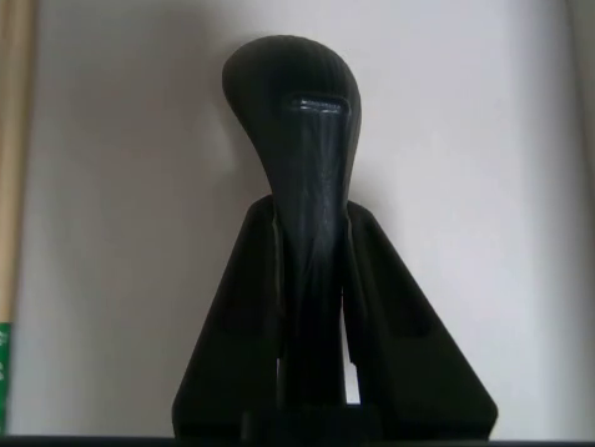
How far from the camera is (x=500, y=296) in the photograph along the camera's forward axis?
0.165 meters

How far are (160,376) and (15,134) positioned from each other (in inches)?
4.06

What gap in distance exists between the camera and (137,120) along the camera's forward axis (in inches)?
6.07

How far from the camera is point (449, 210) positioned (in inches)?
6.60

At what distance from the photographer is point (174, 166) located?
153mm

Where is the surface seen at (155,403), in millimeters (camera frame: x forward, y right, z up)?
(141, -50, -63)

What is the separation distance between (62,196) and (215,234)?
5.8cm

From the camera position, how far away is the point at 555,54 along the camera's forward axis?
0.570ft

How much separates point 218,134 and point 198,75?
0.99 inches

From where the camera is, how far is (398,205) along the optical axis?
0.165 m

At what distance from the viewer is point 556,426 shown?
157 mm

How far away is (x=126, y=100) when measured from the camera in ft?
0.508

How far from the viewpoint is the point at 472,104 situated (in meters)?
0.172

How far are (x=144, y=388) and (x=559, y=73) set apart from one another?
20.4cm

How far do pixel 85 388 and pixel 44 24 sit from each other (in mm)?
139

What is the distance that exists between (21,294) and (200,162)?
79 millimetres

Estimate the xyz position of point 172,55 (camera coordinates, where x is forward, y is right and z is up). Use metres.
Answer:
(0.159, -0.049, 0.066)

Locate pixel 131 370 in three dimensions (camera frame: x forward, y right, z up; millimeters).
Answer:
(142, -59, -52)
